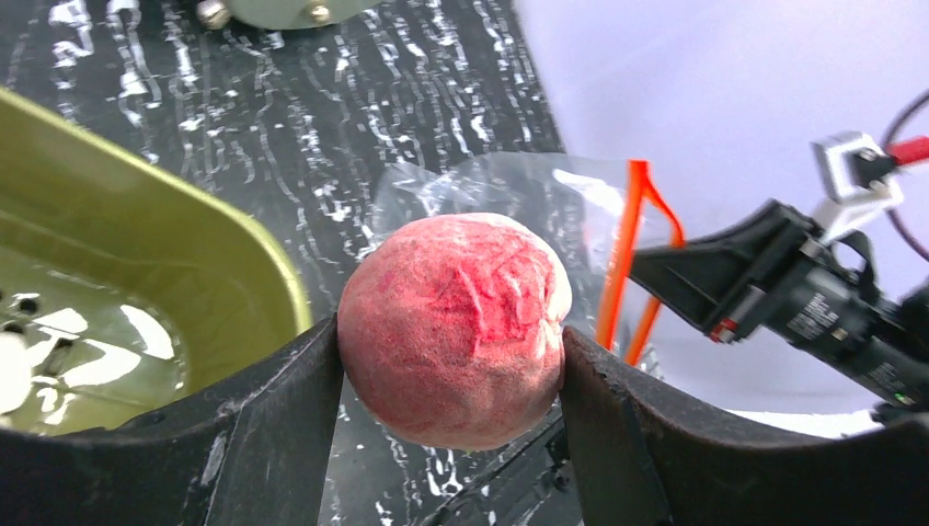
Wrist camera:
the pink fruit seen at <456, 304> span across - 5.6 centimeters.
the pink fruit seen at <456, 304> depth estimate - 10.9 centimeters.
